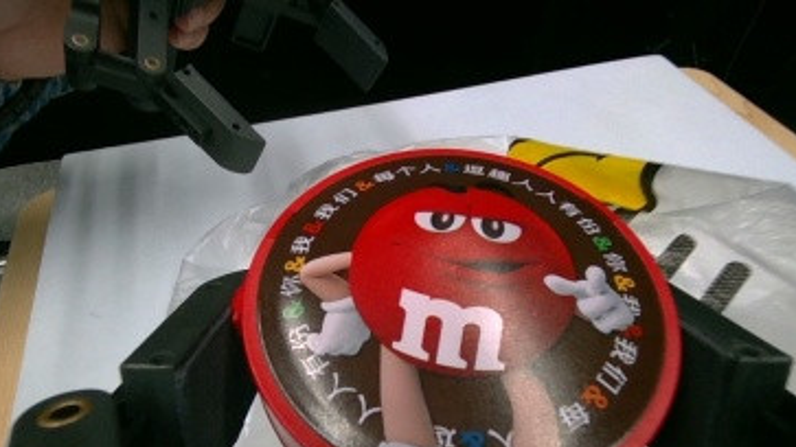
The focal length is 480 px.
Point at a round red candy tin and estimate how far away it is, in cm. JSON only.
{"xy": [457, 323], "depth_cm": 7.2}
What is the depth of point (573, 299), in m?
0.076
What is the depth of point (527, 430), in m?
0.063
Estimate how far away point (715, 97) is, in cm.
38.7
